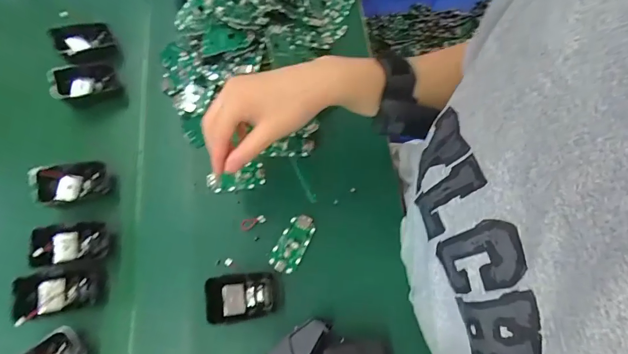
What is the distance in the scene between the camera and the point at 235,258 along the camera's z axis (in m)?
0.499

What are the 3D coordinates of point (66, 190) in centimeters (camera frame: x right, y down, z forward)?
(-27.4, 1.5, 41.6)

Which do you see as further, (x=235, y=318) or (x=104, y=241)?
(x=104, y=241)

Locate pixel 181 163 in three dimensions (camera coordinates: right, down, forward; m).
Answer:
(-0.166, -0.017, 0.472)

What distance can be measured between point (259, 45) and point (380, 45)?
53.6cm

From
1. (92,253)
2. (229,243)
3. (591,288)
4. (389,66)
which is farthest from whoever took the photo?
(229,243)

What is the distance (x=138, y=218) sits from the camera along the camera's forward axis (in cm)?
46.2

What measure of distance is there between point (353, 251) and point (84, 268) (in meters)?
0.286

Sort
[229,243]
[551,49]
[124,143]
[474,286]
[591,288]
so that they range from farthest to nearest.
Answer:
[124,143] → [229,243] → [474,286] → [551,49] → [591,288]

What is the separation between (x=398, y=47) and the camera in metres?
0.910

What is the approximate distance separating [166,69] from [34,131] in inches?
21.02

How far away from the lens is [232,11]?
0.483 metres

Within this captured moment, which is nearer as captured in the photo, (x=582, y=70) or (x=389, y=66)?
(x=582, y=70)

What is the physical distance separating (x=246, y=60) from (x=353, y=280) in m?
0.282

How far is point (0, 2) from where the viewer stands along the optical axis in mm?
874

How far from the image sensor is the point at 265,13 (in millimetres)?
482

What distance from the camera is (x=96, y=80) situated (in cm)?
46.8

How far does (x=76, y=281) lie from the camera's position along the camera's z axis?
0.386 metres

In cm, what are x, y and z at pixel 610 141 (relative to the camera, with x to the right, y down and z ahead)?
(13.5, -1.6, 17.1)

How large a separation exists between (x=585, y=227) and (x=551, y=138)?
0.048 meters

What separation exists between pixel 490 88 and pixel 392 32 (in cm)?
77.9

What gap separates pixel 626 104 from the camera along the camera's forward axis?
0.542 ft

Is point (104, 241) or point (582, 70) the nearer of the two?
point (582, 70)
